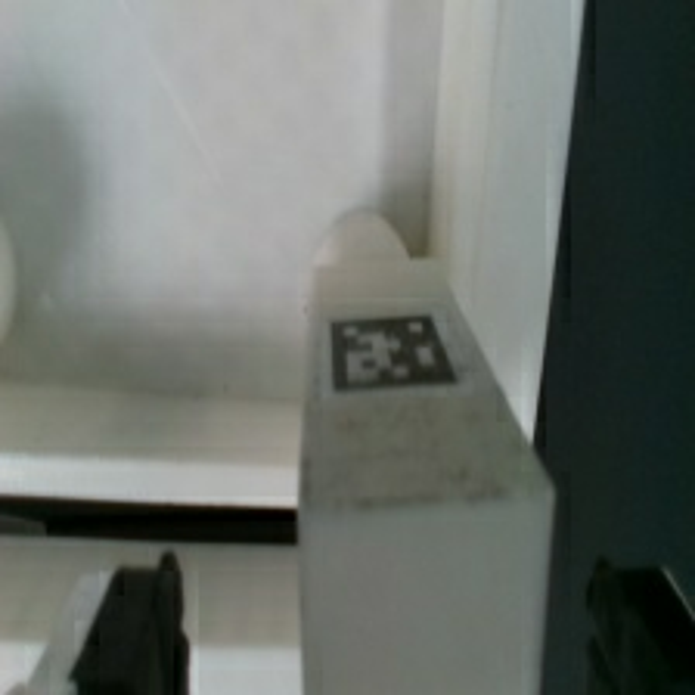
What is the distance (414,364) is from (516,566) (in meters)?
0.03

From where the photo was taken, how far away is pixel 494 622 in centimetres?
6.7

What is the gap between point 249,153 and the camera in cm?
14.0

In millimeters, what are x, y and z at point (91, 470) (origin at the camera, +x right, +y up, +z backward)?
(-67, -19, -127)

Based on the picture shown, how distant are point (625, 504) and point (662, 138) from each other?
72 mm

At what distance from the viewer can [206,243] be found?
5.63 inches

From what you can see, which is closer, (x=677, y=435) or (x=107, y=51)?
(x=107, y=51)

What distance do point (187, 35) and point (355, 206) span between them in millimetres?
53

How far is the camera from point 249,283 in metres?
0.15

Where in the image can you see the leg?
(404, 435)

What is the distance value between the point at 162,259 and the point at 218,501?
44 mm

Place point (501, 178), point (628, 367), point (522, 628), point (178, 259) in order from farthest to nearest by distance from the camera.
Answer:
point (628, 367)
point (178, 259)
point (501, 178)
point (522, 628)

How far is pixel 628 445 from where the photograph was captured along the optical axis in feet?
0.56

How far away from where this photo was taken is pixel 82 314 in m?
0.14

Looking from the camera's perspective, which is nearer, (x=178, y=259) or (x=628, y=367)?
(x=178, y=259)

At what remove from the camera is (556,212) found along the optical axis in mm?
125

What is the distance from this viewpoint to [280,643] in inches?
5.71

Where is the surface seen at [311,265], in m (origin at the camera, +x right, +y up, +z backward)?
(-0.012, 0.013, -0.147)
